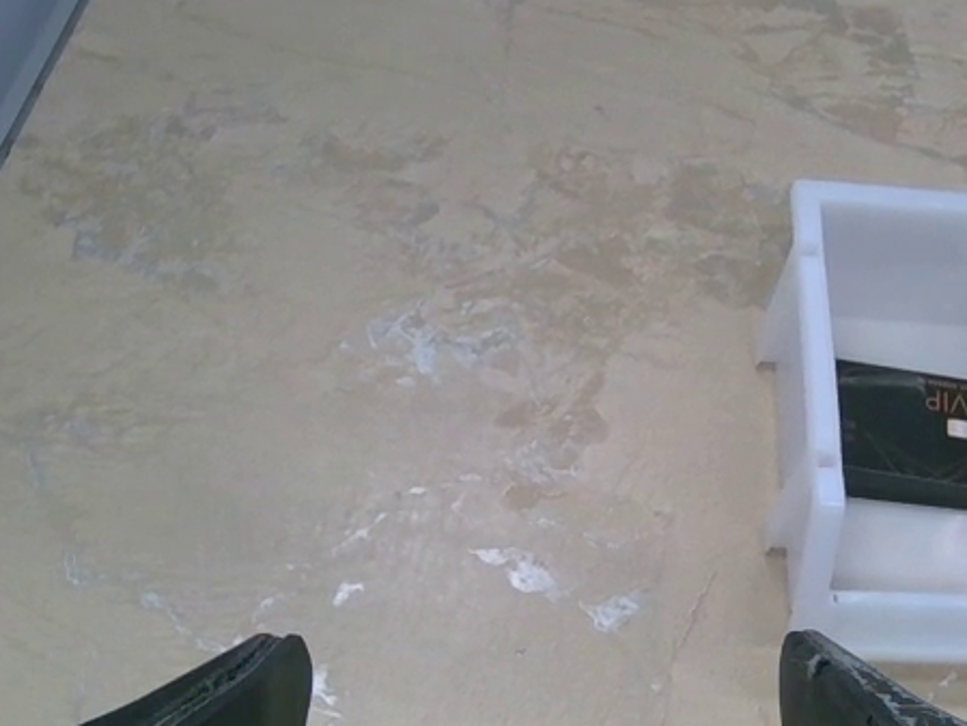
Horizontally speaking, would a leftward step take the gripper toward the black card? Reply YES or NO.
NO
Compared with the white bin near (940,283), is the gripper farther left? Reply YES or NO.
YES
Does a forward move of 5.9 in leave the gripper's fingertips short of the black card? Reply YES or NO.
YES
Does the white bin near (940,283) need to move down or up in the image so that it reaches the black card?
down
